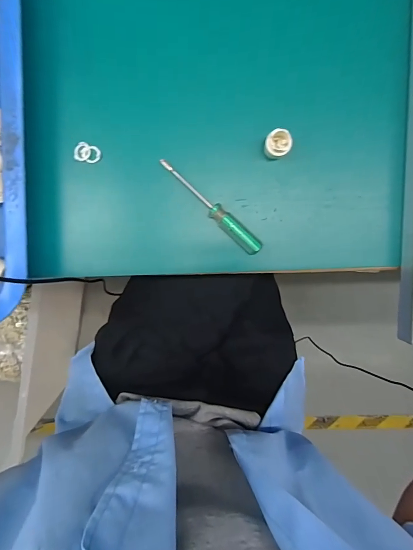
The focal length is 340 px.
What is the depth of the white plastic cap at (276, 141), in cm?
28.8
